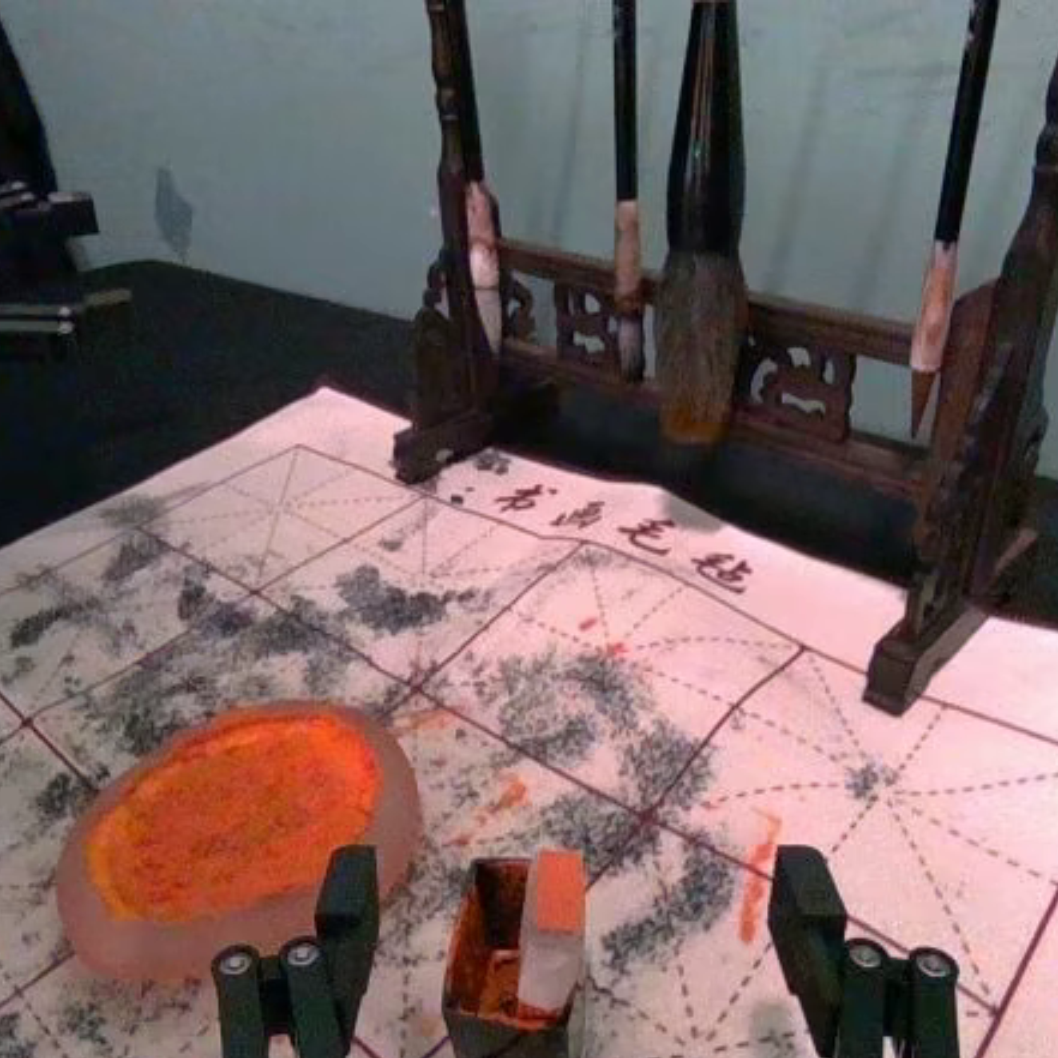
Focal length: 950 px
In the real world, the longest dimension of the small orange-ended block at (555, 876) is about 31mm.
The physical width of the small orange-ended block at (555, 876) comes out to 11mm.
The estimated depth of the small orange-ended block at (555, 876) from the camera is 173mm.
